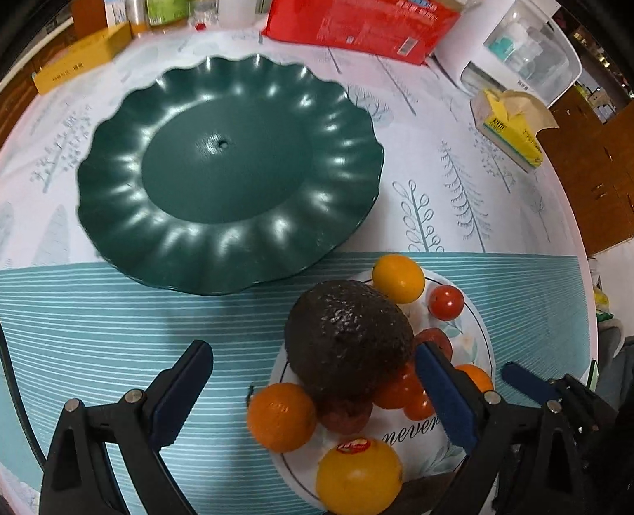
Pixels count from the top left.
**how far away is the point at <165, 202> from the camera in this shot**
Its depth is about 149 mm.

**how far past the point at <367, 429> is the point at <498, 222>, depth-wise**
Estimated 100 mm.

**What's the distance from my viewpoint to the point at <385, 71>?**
289 mm, roughly.

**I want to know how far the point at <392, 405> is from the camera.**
Roughly 126 mm.

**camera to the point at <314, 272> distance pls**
165 mm, roughly.

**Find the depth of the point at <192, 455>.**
It's about 107 mm away.

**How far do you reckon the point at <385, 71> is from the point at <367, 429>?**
The distance is about 423 mm.

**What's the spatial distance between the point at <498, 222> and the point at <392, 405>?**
Roughly 239 mm.

